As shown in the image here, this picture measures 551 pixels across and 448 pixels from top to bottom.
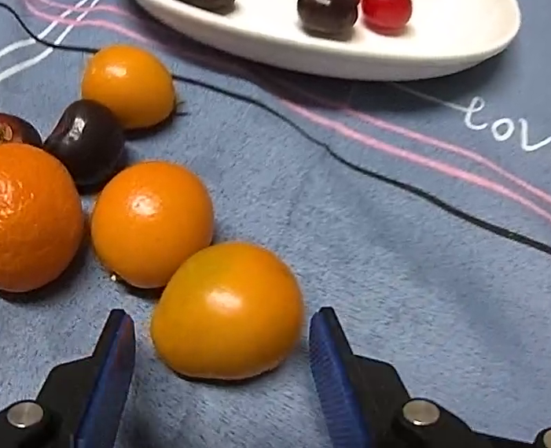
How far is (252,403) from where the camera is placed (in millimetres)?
131

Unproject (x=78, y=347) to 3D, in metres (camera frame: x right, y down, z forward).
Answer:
(-0.058, 0.038, 0.134)

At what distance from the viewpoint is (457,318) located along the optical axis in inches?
6.01

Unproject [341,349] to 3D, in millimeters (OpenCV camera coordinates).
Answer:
(15, 27, 103)

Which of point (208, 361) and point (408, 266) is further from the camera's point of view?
point (408, 266)

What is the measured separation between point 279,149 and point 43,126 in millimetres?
102

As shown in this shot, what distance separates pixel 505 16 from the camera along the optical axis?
0.797 feet

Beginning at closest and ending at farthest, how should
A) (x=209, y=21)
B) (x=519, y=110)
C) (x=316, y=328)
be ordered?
(x=316, y=328)
(x=209, y=21)
(x=519, y=110)

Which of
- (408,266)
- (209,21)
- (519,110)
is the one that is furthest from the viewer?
(519,110)

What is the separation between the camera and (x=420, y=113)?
21.9cm

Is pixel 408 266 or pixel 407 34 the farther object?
pixel 407 34

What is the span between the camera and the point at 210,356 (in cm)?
11.8

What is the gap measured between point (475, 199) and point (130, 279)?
135mm

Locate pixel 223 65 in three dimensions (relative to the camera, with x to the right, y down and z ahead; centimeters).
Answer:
(-2.3, -7.3, 21.5)

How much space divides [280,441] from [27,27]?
240mm

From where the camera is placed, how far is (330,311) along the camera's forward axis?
0.392 ft

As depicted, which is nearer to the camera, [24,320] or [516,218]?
[24,320]

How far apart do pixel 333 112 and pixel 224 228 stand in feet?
0.269

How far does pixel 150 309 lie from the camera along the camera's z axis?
14.5cm

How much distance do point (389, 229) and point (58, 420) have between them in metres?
0.129

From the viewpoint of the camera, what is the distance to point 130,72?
0.174 m

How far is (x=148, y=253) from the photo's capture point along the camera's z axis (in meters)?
0.132

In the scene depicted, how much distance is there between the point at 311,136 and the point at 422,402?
13.0 cm
